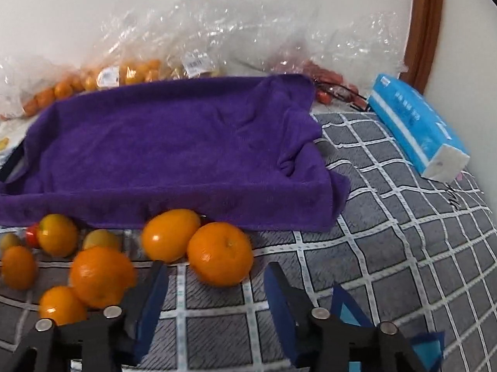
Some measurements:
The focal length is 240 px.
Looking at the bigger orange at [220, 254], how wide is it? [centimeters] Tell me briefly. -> Edge to edge, the bigger orange at [220, 254] spans 3.9cm.
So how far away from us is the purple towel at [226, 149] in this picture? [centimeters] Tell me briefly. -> Looking through the camera, the purple towel at [226, 149] is about 22.7cm away.
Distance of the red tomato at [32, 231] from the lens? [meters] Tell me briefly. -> The estimated depth of the red tomato at [32, 231] from the camera is 0.153m.
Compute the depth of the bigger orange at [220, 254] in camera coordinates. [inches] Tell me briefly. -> The bigger orange at [220, 254] lies at roughly 5.3in from the camera.
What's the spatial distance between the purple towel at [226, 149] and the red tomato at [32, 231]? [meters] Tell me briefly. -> The purple towel at [226, 149] and the red tomato at [32, 231] are 0.192m apart.
